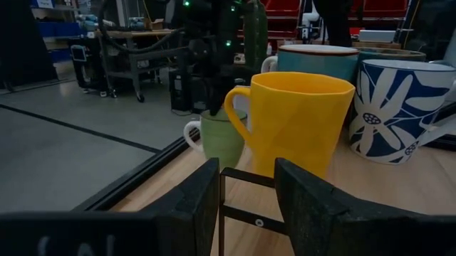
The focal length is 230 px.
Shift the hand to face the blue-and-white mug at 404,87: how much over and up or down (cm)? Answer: 15.6 cm to the right / 1.9 cm up
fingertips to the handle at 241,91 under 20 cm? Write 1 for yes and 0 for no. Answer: 1
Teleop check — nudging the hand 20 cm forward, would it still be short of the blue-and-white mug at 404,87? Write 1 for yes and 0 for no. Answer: 0
